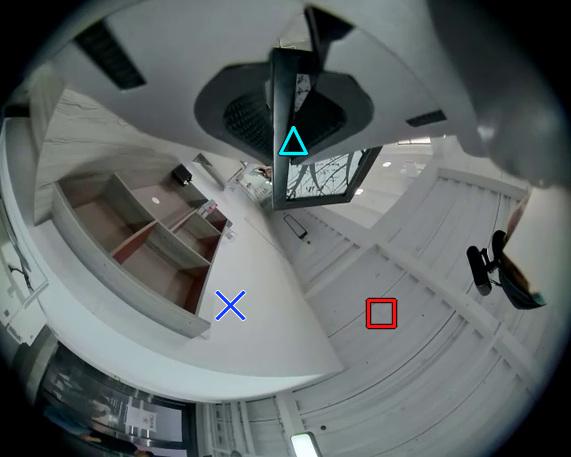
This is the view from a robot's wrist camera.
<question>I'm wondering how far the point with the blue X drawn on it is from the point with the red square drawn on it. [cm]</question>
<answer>149.6 cm</answer>
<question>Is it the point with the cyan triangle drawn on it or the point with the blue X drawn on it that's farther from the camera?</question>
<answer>the point with the blue X drawn on it</answer>
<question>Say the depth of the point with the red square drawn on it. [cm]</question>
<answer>111.3 cm</answer>
